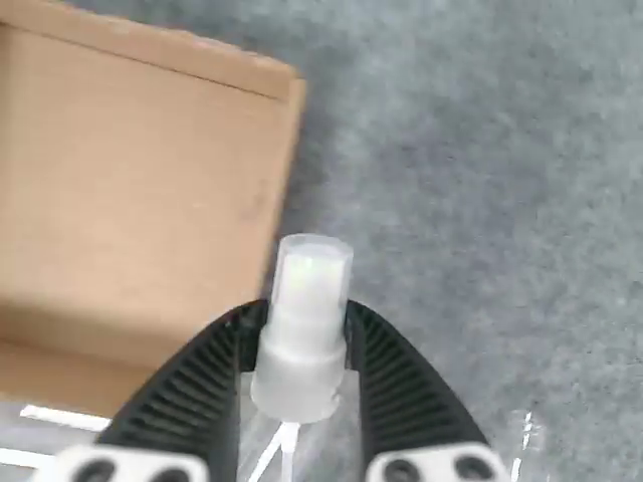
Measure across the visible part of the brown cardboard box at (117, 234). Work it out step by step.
Real size ≈ 16.8 cm
Opposite edges: (84, 410), (156, 28)
Apparent size = sqrt((156 - 84)^2 + (410 - 28)^2) = 389 px
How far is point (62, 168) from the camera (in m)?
0.23
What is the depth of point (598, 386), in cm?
24.5
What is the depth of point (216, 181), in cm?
23.3
